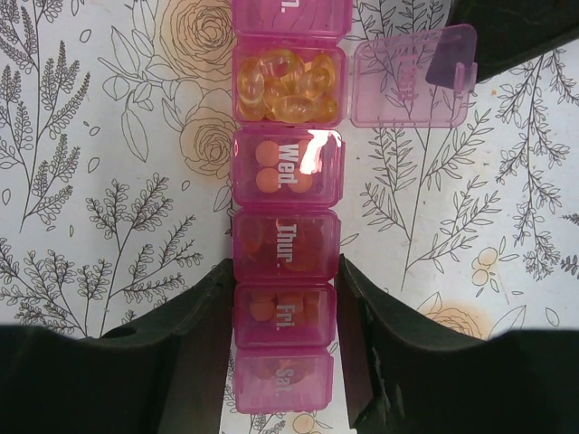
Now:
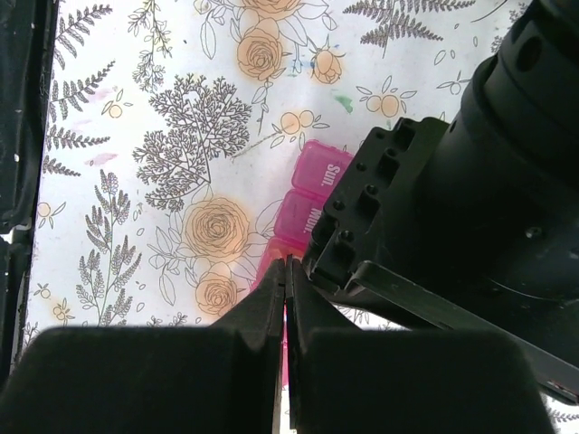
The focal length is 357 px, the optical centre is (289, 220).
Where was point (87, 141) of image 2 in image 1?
out of view
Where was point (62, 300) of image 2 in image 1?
out of view
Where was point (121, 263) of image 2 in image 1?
[58, 91]
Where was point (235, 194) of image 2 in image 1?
out of view
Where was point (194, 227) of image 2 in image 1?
[173, 29]
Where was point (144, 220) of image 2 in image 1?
[90, 14]
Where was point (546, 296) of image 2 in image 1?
moved
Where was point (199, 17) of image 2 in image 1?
out of view
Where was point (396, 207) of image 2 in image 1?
moved
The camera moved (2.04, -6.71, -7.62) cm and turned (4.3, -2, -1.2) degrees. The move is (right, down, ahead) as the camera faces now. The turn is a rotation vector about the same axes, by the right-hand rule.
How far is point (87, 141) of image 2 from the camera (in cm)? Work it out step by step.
Same point in image 1: out of view, so can't triangulate
Depth by eye ≈ 20.6 cm
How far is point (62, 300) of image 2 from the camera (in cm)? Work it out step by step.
Same point in image 1: out of view, so can't triangulate
Depth by eye ≈ 21.8 cm
